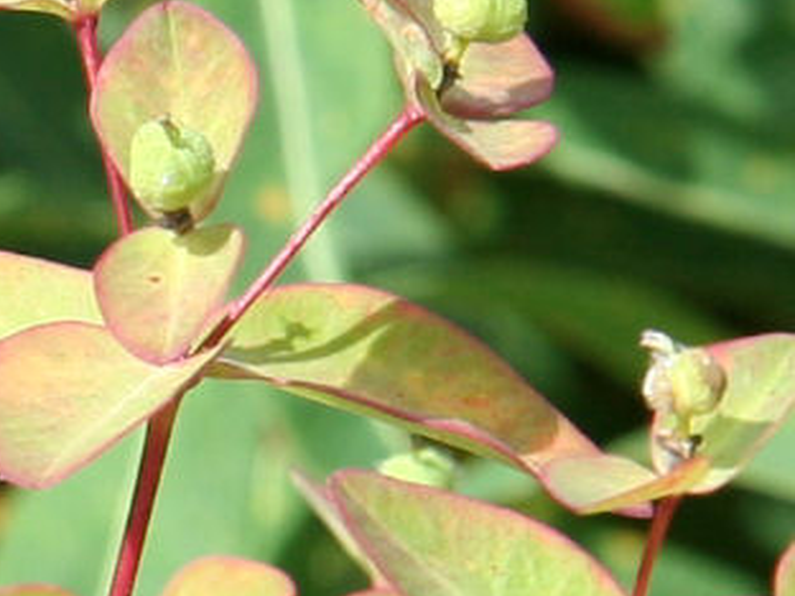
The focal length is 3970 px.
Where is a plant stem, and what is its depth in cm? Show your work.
Position in the image: (317, 220)
Opposite edges: (202, 347), (416, 108)
Size in pixels = sqrt((416 - 202)**2 + (347 - 108)**2) = 321 px
Actual size ~ 1.7 cm
Distance from the camera = focal length * actual size / size in pixels = 3970 * 1.7 / 321 = 21.0 cm
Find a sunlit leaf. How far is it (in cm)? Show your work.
Position in the image: (401, 370)
Opposite edges: (248, 314), (594, 447)
Size in pixels = sqrt((594 - 248)**2 + (447 - 314)**2) = 371 px
Actual size ~ 2.0 cm
Distance from the camera = focal length * actual size / size in pixels = 3970 * 2.0 / 371 = 21.4 cm
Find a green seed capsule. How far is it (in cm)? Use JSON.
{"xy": [169, 166], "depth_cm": 20.5}
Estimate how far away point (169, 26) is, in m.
0.215
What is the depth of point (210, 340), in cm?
21.3
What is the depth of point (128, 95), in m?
0.213
